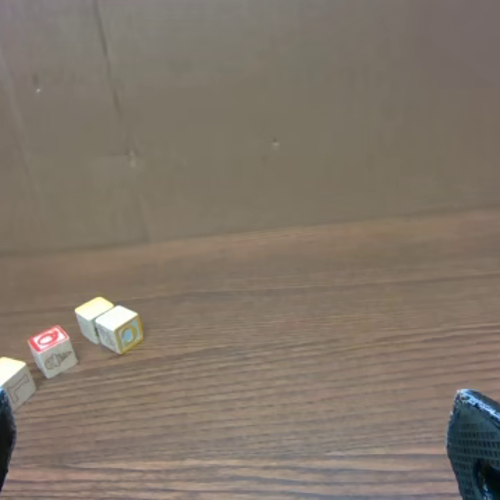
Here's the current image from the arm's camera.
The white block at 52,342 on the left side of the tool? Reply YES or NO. YES
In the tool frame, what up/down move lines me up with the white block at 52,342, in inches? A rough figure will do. Shift 7 inches down.
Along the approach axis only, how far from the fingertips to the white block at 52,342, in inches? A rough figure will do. Still 10 inches.
